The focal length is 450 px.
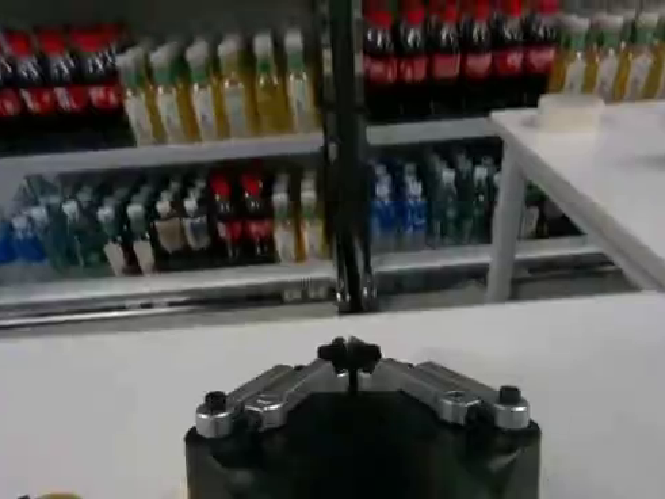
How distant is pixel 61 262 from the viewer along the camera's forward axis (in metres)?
1.144

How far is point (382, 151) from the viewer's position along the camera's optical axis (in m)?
1.258

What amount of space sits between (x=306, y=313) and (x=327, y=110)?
0.504 meters

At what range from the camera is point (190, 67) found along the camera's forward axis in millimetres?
991

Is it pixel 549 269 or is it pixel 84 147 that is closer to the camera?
pixel 84 147

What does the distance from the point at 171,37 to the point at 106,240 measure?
1.863ft

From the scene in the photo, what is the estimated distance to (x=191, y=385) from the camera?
0.296 m

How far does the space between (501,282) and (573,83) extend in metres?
0.484

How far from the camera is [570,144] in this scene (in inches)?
26.81

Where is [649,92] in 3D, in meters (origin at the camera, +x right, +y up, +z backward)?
(0.741, 0.365, -1.037)

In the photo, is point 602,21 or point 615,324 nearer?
point 615,324

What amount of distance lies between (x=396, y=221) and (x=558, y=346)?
83.4cm

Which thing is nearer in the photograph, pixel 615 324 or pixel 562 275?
pixel 615 324

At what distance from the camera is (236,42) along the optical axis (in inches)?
39.53

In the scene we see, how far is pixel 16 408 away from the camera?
289 mm

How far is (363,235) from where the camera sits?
108.3 centimetres

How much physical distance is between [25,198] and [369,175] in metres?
0.953

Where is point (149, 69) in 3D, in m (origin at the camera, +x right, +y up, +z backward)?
(-0.410, 0.401, -1.010)

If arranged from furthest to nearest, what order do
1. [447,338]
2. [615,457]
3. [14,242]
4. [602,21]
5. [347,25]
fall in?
[14,242], [602,21], [347,25], [447,338], [615,457]

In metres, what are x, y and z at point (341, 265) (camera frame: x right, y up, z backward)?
(0.023, -0.039, -1.116)

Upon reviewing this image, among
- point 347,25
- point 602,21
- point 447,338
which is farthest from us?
point 602,21

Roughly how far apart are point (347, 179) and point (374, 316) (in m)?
0.696

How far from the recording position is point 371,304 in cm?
112.2
